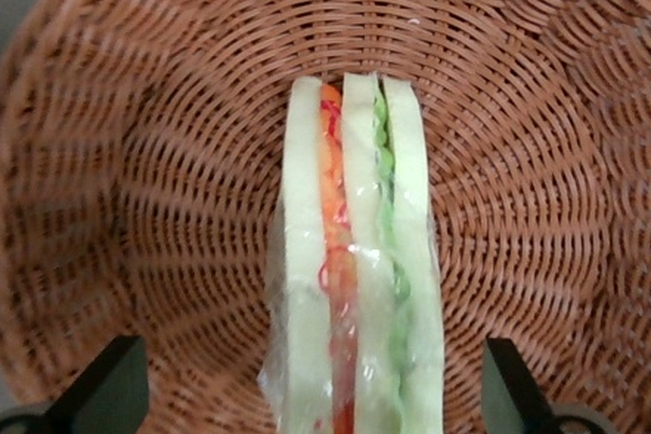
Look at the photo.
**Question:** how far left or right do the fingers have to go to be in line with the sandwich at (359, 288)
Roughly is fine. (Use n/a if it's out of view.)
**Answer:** right: 12 mm

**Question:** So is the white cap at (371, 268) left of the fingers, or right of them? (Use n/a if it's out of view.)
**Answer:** n/a

